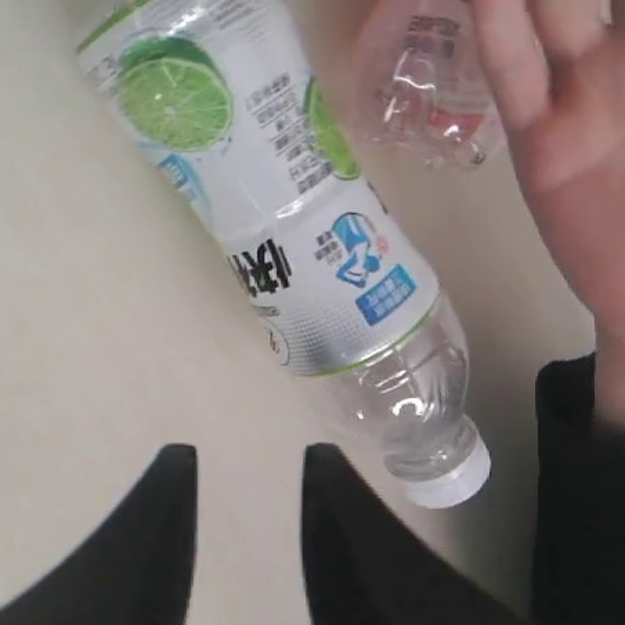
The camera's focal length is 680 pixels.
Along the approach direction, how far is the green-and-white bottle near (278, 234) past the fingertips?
11.7cm in the pointing direction.
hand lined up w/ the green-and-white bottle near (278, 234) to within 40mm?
yes
